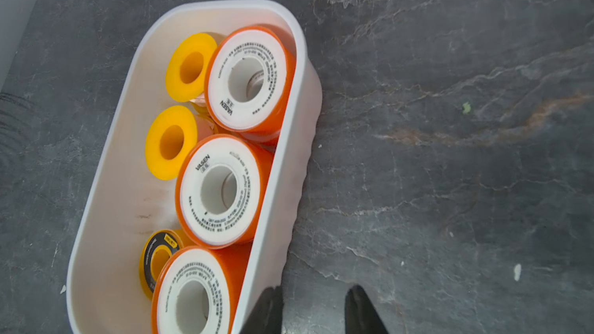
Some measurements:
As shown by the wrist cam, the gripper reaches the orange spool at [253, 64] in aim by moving up.
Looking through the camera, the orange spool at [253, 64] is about 19.5 centimetres away.
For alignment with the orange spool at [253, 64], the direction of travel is left.
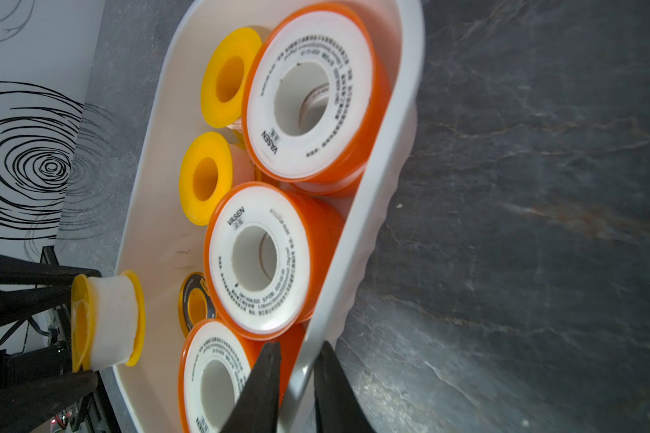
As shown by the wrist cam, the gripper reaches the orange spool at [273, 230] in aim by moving up.
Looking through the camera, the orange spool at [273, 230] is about 11.5 centimetres away.
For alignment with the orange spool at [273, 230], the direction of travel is left.
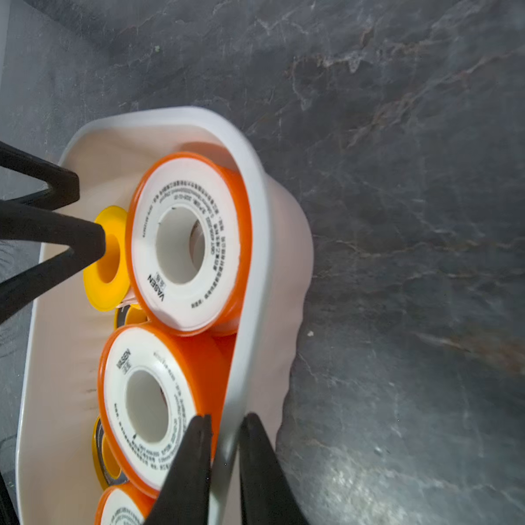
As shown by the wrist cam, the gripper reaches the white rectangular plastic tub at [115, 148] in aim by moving up.
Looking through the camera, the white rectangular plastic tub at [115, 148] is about 16.3 centimetres away.
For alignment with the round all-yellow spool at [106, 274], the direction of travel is left.
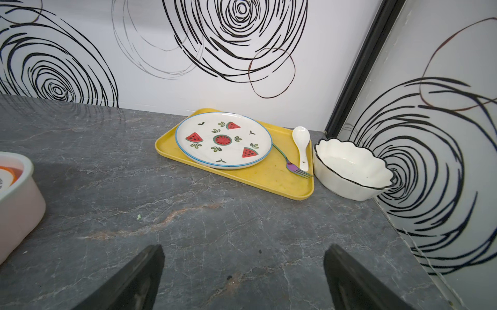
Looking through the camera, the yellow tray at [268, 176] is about 32.0 centimetres away.
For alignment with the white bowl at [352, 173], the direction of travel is right.
